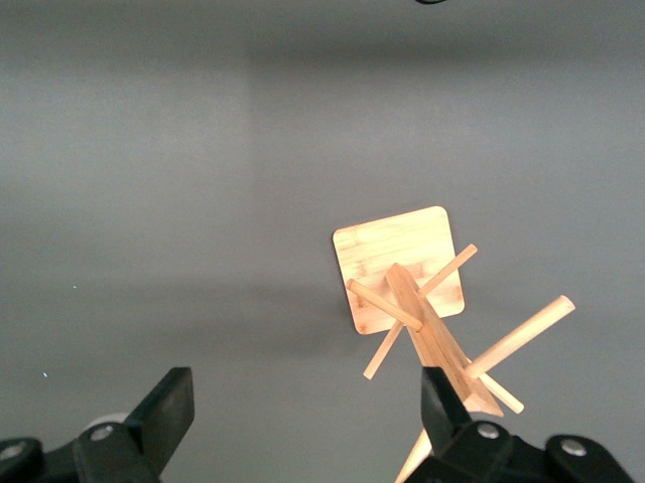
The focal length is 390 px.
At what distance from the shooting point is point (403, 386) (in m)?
0.60

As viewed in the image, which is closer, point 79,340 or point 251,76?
point 251,76

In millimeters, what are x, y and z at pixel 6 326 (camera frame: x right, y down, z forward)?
(-492, 129, 596)

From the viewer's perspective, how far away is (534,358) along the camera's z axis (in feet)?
1.91

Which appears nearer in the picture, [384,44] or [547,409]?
[384,44]

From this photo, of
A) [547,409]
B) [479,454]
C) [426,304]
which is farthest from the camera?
[547,409]

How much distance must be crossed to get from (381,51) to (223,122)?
23.3 centimetres

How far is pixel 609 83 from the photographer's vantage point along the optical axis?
0.51 m

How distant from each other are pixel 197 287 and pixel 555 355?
0.55 metres

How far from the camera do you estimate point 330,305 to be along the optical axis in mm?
576

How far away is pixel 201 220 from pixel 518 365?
1.702 feet

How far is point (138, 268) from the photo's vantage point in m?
0.57

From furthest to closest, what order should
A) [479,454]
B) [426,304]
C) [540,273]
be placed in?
[540,273] > [426,304] > [479,454]

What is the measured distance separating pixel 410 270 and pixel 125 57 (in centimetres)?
48.9

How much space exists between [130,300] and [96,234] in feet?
0.35

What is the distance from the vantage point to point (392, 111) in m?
0.53

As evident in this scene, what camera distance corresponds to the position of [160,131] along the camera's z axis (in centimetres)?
54.0

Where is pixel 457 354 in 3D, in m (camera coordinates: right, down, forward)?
(0.095, 0.081, 0.281)

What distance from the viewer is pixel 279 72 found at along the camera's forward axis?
1.715ft

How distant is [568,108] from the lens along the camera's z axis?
52.0 cm

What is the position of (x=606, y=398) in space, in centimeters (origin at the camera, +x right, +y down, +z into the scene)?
(42.9, 23.9, 59.1)

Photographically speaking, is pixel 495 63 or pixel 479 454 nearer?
pixel 479 454

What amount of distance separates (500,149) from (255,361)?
0.47m
